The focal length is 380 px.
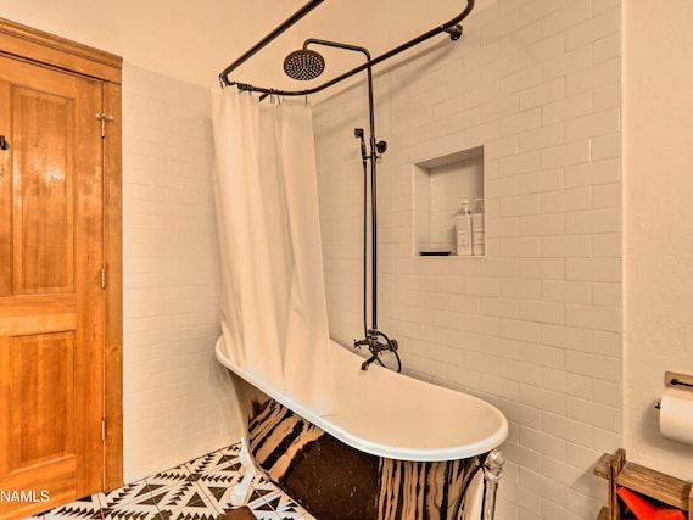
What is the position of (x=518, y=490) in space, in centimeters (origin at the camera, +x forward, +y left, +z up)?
(149, -67, -90)

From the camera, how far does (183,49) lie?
2.21 m

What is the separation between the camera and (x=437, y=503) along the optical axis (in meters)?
1.13

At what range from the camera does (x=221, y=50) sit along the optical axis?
7.77 feet

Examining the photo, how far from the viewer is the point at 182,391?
2.23 metres

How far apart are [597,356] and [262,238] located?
4.66ft

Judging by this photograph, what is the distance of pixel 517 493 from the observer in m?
1.49

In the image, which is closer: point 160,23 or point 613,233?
point 613,233

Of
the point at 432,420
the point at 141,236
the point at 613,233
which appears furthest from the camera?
the point at 141,236

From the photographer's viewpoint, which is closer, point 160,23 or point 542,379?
point 542,379

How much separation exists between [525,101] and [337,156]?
1.14 meters

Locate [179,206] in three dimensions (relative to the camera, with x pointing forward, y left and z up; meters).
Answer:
(2.22, 0.99, 0.32)

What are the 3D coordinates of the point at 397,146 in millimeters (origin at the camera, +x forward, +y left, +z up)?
(1964, -265, 589)

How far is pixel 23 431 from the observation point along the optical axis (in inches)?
68.8

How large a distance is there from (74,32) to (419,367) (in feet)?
7.85

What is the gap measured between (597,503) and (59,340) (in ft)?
7.78

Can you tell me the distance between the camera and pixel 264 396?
1.58m

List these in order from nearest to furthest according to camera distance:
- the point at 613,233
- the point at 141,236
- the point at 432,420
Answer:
the point at 613,233 < the point at 432,420 < the point at 141,236

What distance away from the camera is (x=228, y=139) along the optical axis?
1.80 meters

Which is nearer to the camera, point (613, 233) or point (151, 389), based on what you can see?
point (613, 233)

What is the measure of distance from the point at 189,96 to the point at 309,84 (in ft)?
2.62

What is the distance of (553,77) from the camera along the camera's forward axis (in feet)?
4.55

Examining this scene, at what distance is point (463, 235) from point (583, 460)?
0.95 metres
